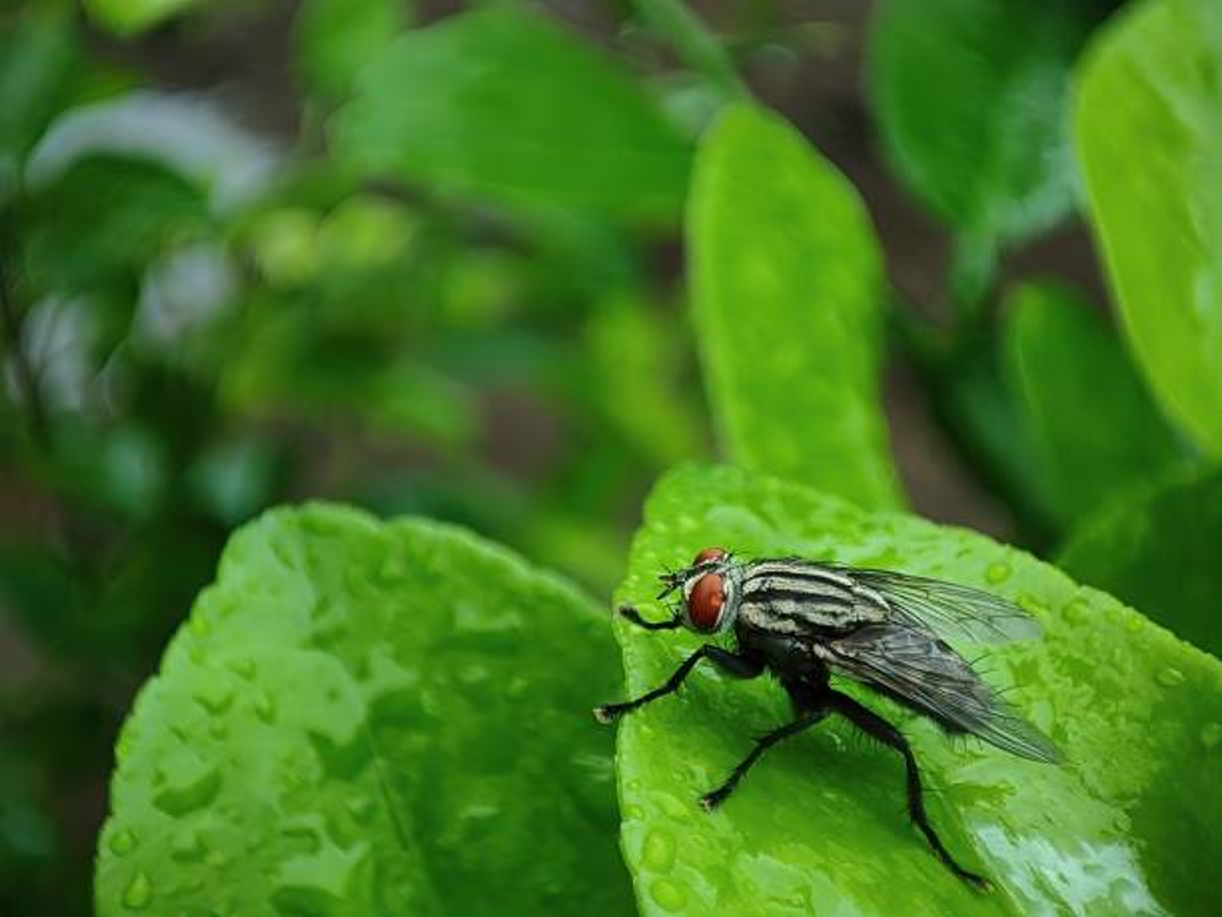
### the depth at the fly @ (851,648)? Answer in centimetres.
6.7 centimetres

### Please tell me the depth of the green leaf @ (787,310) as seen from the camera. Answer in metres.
0.078 metres

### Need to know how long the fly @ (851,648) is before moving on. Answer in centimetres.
1.4 centimetres

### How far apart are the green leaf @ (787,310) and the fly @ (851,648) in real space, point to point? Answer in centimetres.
1.6 centimetres

